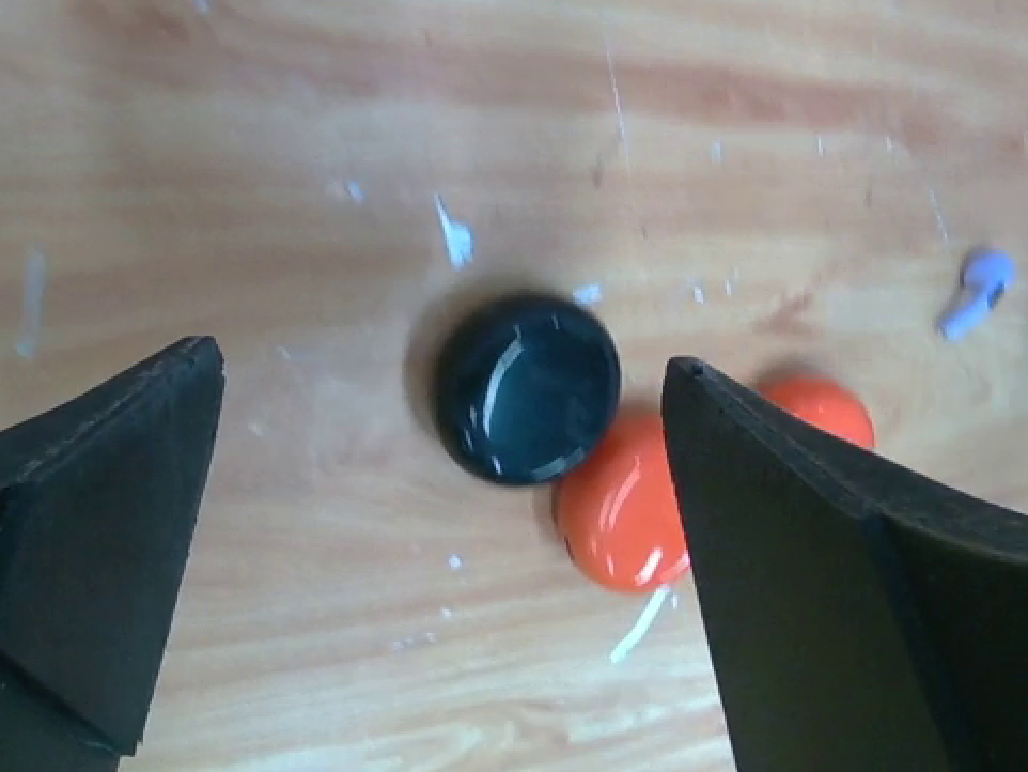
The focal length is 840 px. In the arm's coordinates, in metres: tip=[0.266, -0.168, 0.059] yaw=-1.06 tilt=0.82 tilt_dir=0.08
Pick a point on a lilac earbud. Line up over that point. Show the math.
Lilac earbud: at (990, 270)
Going straight down, the gripper lands at: (351, 316)
Gap right in the image ~ 0.221 m
Gap up in the image ~ 0.003 m
Image right, in the arm's axes = (cos(yaw), sin(yaw)) = (cos(-1.06), sin(-1.06)) = (0.489, -0.872)
Image up, in the arm's axes = (-sin(yaw), cos(yaw)) = (0.872, 0.489)
Move = gap right * image right + gap up * image up = 0.221 * (0.489, -0.872) + 0.003 * (0.872, 0.489) = (0.111, -0.191) m
New position = tip + move = (0.266, -0.168) + (0.111, -0.191) = (0.377, -0.359) m
Length of the move = sqrt(0.111**2 + (-0.191)**2) = 0.221 m
Lined up to begin with (within 0.02 m)? 0.221 >= 0.02, so no
